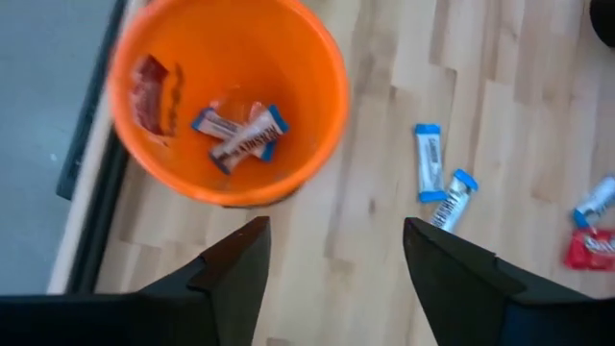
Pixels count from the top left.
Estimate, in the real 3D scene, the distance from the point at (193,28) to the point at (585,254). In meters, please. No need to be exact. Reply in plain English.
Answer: The Euclidean distance from the point at (193,28) to the point at (585,254) measures 0.53 meters.
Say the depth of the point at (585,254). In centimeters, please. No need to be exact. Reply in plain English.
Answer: The estimated depth of the point at (585,254) from the camera is 40 centimeters.
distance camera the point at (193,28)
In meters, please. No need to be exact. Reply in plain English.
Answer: Looking through the camera, the point at (193,28) is about 0.25 meters away.
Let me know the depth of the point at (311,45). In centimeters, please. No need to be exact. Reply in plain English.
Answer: Looking through the camera, the point at (311,45) is about 25 centimeters away.
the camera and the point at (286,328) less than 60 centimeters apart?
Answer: Yes
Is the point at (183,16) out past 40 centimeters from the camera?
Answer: No
